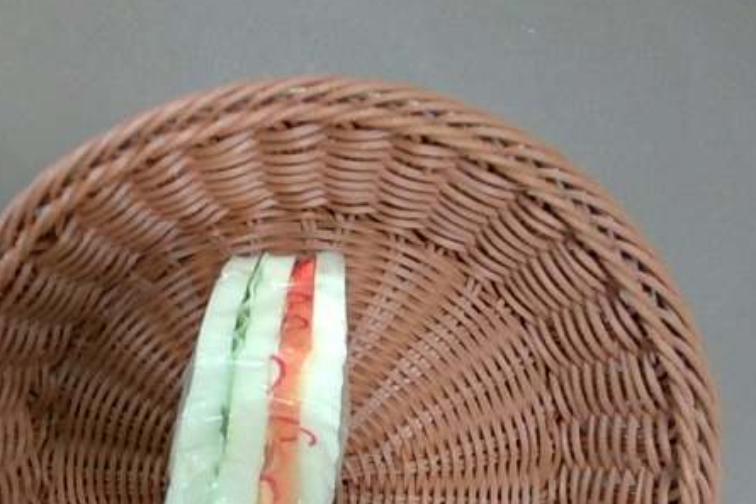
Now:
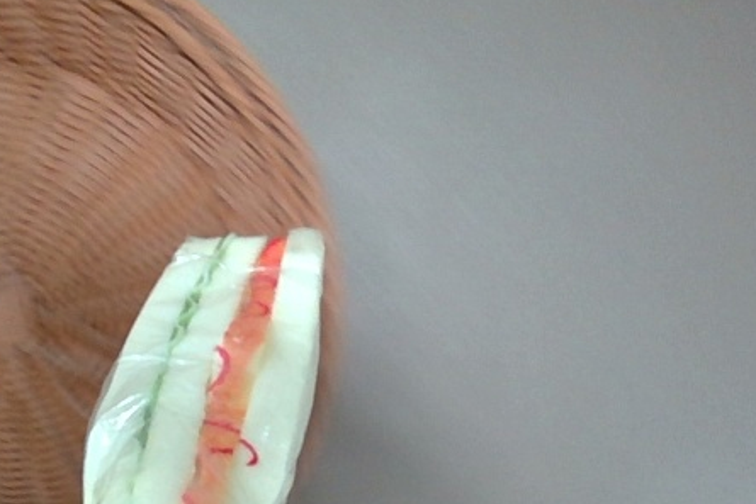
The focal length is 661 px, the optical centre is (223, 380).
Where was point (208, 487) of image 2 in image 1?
moved
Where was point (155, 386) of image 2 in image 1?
moved
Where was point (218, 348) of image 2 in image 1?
moved
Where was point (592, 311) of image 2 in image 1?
out of view
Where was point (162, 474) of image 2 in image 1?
moved
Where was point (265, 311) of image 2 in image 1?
moved
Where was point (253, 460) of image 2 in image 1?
moved
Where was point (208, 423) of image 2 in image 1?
moved
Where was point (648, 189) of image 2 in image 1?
out of view
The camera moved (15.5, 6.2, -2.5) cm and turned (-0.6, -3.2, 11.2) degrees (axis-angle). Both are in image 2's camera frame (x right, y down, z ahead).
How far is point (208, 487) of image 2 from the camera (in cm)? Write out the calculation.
Match in image 1: it moved, so can't triangulate
Estimated depth ≈ 13.5 cm
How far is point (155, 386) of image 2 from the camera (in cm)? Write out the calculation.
Match in image 1: it moved, so can't triangulate
Estimated depth ≈ 14.6 cm
